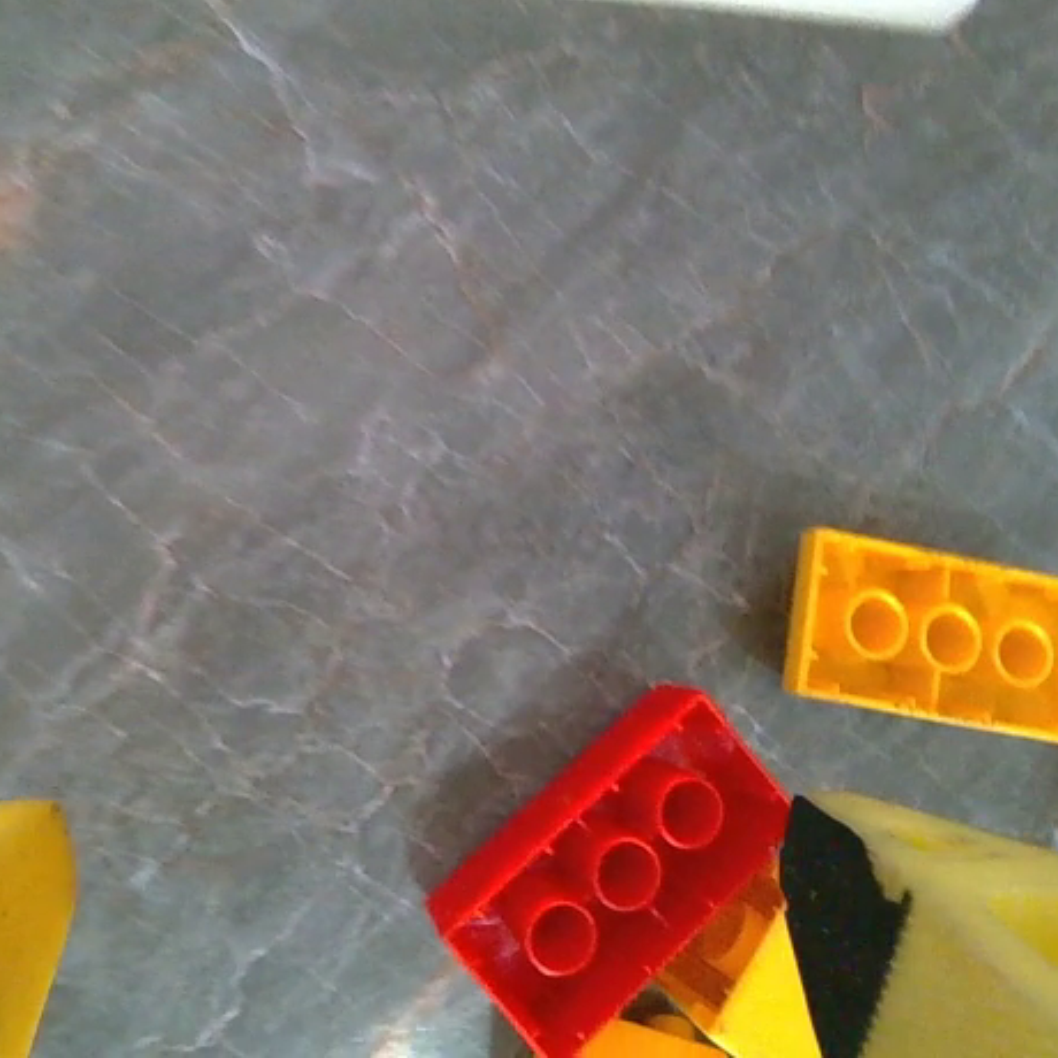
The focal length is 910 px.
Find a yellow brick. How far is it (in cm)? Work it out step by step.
Pixel: (905, 631)
Endpoints: (933, 718), (963, 560)
Size in the image = sqrt((963 - 933)^2 + (718 - 560)^2) = 161 px
True size ≈ 3.1 cm
Distance from the camera = focal length * true size / size in the image = 910 * 3.1 / 161 = 17.5 cm
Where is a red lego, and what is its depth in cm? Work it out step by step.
Pixel: (612, 868)
Endpoints: (485, 988), (746, 748)
Size in the image = sqrt((746 - 485)^2 + (988 - 748)^2) = 355 px
True size ≈ 6.3 cm
Distance from the camera = focal length * true size / size in the image = 910 * 6.3 / 355 = 16.1 cm
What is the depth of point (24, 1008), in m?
0.088
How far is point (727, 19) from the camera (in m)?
0.205
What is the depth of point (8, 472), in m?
0.171
